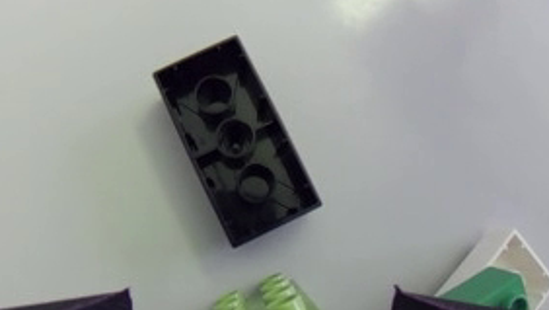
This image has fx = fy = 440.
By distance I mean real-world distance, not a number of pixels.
[request] How far is point (x=343, y=303) away from point (x=47, y=295)? Reply in plain English.
[reply] 114 millimeters
[request] How far into the scene is point (x=109, y=26), counting from the camera? Reply in plain English.
[reply] About 167 millimeters.
[request] Does point (x=376, y=186) sit beyond the 80 millimeters mark from the camera? (Y/N)
[reply] Y
[request] Where along the depth axis is point (x=440, y=244), counting from the camera? Reply in plain English.
[reply] About 162 millimeters.
[request] Distance, point (x=376, y=186) to point (x=440, y=244)? Reply in plain English.
[reply] ~35 millimeters
